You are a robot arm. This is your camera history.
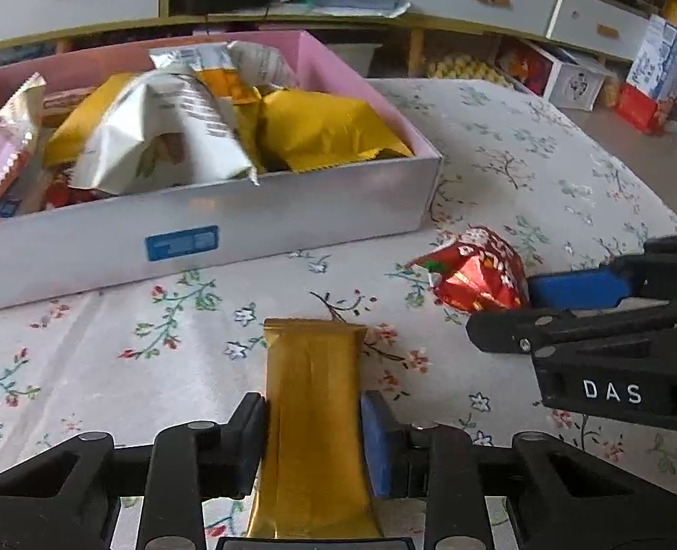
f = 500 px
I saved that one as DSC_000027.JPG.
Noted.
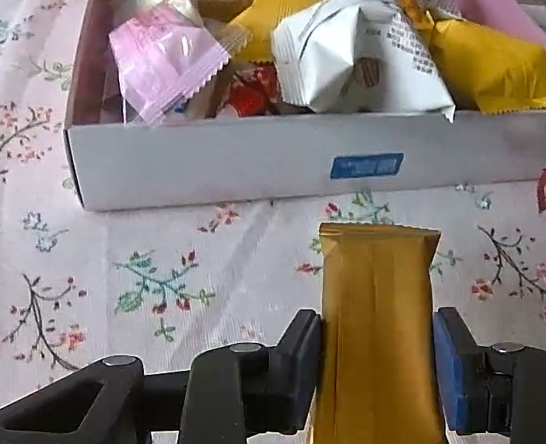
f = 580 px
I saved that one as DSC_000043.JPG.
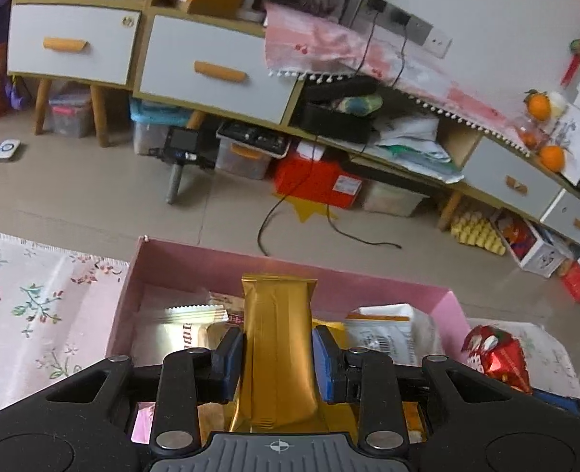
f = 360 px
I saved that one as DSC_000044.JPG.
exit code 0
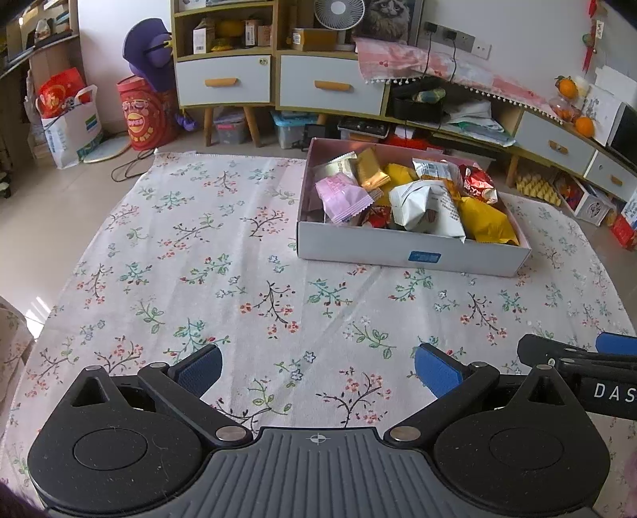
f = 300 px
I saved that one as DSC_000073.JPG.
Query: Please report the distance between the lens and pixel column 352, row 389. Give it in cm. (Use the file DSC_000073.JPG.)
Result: 21.0
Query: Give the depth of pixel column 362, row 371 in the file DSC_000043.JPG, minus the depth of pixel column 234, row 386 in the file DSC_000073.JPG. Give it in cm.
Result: -6.5
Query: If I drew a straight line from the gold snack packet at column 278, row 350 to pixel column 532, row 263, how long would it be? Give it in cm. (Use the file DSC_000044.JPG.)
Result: 145.4
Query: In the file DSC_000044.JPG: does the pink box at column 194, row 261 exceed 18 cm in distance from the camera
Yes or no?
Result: yes
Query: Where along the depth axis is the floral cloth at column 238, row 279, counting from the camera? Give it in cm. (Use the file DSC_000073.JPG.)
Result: 27.0
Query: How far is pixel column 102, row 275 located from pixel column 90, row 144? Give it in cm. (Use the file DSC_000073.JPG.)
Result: 138.9
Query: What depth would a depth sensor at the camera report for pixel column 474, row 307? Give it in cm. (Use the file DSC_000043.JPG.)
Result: 22.2
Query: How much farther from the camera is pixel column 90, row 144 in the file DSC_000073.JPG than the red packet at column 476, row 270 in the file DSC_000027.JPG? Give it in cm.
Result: 85.6
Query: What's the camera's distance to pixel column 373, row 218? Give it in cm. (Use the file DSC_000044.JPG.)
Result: 106.4
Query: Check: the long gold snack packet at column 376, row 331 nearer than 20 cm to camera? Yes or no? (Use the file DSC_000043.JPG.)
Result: yes
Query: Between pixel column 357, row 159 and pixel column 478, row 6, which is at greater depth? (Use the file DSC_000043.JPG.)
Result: pixel column 478, row 6
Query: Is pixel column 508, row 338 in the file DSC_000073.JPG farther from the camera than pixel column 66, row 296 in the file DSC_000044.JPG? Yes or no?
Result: yes
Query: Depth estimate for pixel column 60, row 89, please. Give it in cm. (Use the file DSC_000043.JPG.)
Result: 29.5
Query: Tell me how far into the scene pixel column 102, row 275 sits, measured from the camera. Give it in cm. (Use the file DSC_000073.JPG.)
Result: 25.8
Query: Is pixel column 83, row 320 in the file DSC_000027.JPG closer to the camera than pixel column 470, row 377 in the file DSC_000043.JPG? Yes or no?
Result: no
